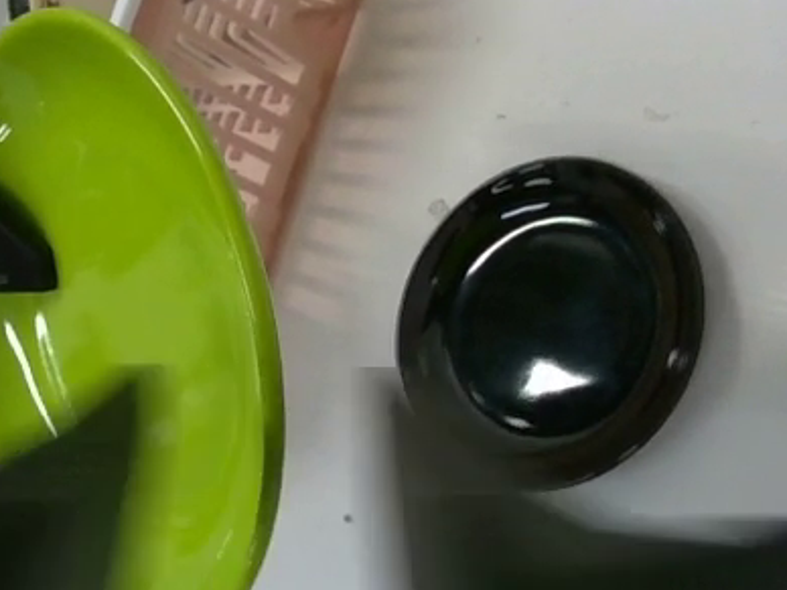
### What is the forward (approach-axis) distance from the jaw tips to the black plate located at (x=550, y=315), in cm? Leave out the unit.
13.5

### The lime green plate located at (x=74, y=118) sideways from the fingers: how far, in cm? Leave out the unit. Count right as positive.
-4.8

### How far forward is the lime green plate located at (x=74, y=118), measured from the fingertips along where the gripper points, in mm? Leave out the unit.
74

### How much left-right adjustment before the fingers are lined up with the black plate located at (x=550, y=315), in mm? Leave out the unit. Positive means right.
120

